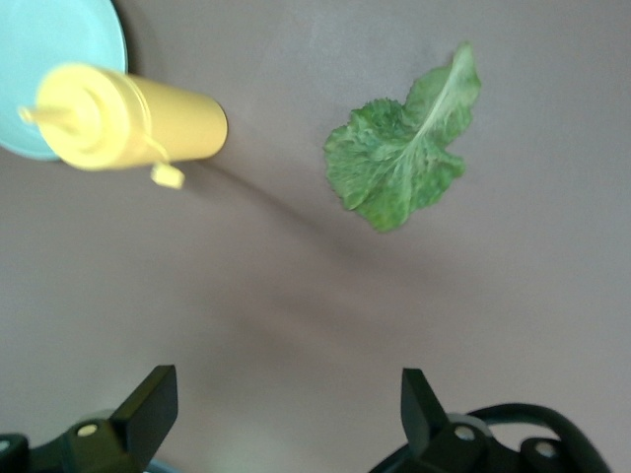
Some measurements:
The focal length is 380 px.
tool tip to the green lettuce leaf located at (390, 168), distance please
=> Approximately 24.5 centimetres.
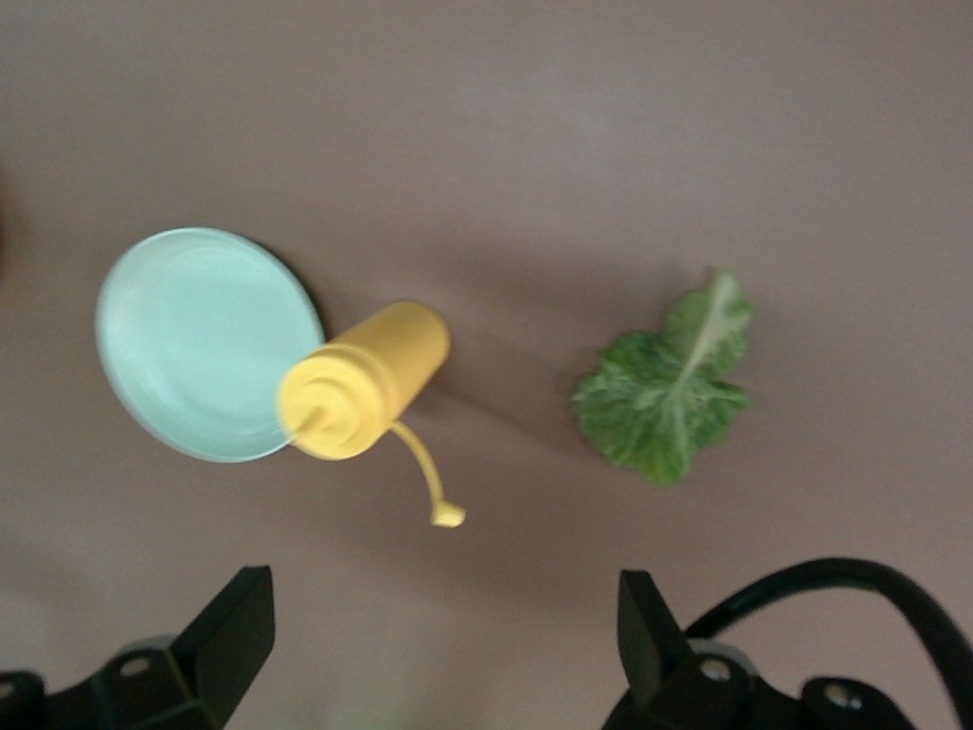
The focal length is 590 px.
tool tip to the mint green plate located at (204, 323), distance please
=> Approximately 42.0 centimetres.
